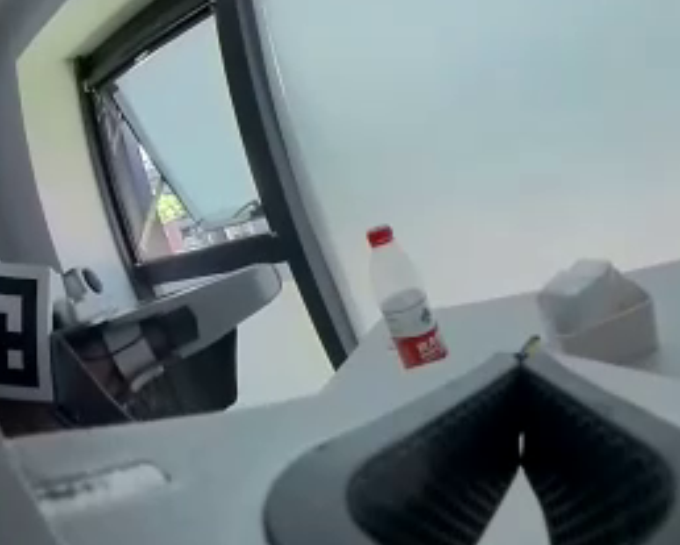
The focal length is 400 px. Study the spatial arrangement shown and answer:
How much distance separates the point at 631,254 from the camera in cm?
81.3

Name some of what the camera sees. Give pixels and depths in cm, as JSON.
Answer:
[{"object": "container", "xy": [599, 319], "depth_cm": 40.8}]

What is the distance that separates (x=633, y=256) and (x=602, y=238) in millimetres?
99

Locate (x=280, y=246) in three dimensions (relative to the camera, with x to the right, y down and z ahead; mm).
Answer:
(-171, -73, 1241)

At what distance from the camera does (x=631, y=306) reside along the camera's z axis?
1.320 feet

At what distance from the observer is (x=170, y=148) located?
159.5 centimetres

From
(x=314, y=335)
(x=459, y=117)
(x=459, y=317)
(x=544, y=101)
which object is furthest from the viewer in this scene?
(x=314, y=335)

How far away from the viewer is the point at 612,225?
0.809m

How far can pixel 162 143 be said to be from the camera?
1601 mm

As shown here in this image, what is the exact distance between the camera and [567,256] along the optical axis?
2.962ft

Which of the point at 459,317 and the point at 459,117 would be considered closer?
the point at 459,317

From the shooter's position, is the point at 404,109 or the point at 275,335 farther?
the point at 275,335

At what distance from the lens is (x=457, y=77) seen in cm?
86.7

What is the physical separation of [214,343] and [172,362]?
2.9 centimetres

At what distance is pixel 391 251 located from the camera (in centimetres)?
50.4

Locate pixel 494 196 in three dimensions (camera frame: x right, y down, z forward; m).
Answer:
(0.375, -0.183, 0.940)

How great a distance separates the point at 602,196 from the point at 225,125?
3.906 feet

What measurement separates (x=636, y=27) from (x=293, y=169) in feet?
3.285
